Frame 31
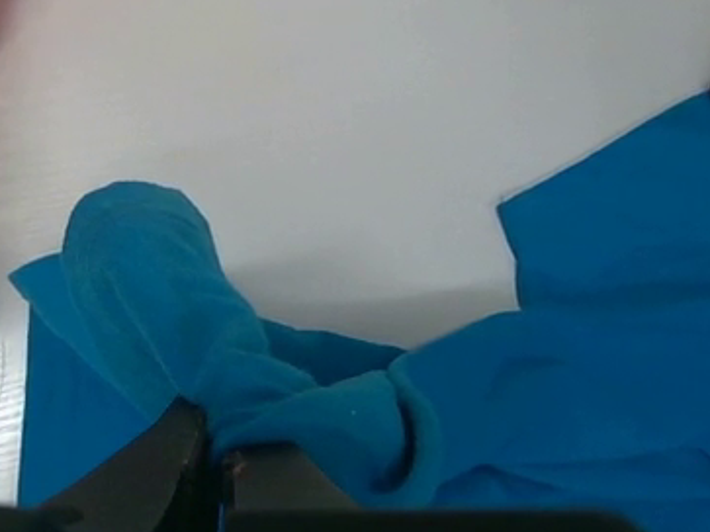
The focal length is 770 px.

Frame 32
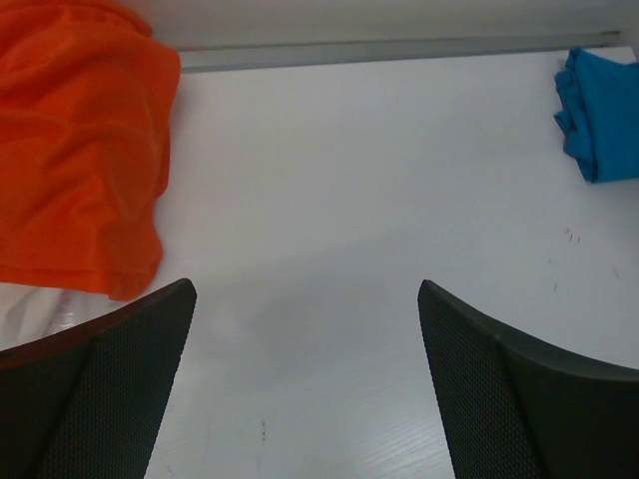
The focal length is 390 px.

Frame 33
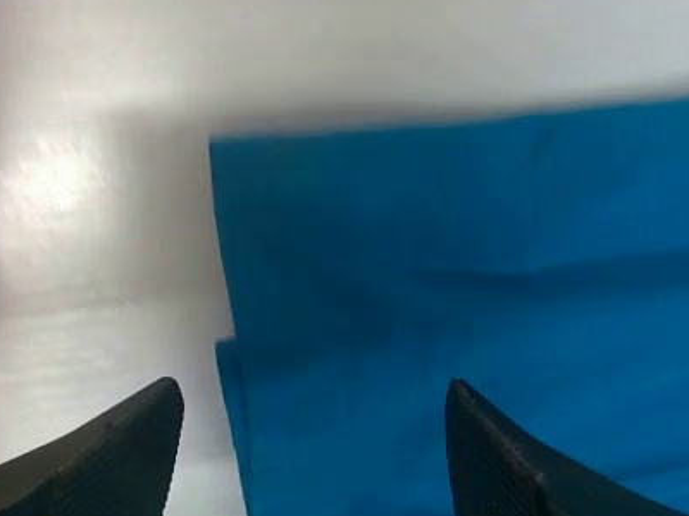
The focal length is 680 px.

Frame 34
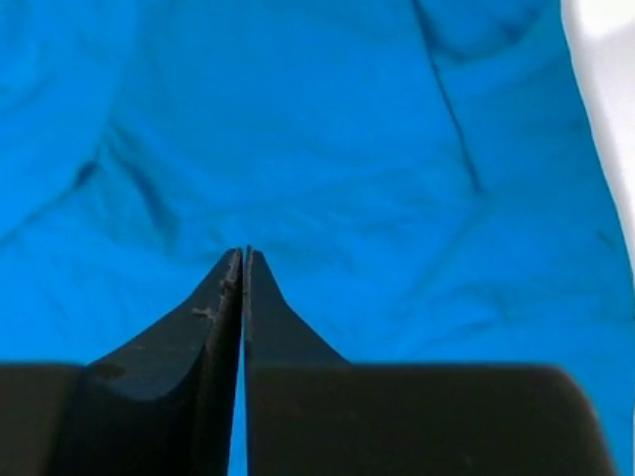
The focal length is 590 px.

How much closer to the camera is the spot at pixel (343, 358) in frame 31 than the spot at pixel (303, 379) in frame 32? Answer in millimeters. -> 58 mm.
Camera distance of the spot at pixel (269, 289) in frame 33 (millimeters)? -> 177 mm.
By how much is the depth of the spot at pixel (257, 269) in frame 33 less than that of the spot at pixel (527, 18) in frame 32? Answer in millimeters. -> 410 mm.
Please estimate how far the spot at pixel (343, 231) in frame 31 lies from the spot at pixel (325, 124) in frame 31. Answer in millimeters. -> 54 mm.
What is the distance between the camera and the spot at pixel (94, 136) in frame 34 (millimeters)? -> 316 mm.
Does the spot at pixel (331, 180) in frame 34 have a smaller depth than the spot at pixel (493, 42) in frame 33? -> No.
